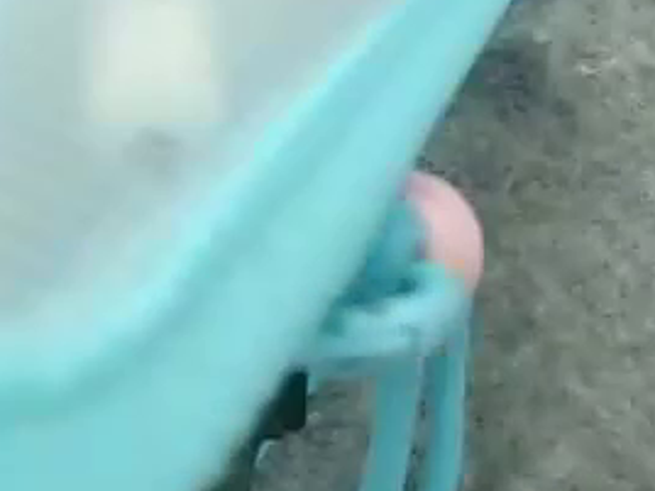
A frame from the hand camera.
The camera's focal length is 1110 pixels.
Quick one: depth of pixel x=475, y=199?
A: 446 millimetres
B: 206 millimetres
C: 44 millimetres
D: 95 millimetres
Answer: B
Report the depth value at pixel x=641, y=142.
A: 212 millimetres
B: 142 millimetres
Answer: A
At what distance from the camera does pixel x=563, y=291 appear?
A: 130 millimetres
B: 204 millimetres
Answer: B
distance from camera to pixel x=504, y=404?
A: 341 millimetres
B: 115 millimetres
C: 198 millimetres
Answer: C
